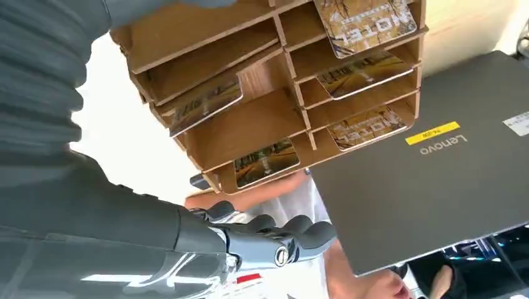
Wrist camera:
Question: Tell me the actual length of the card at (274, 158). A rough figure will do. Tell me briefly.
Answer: A ruler laid along the card at (274, 158) would read about 2 inches.

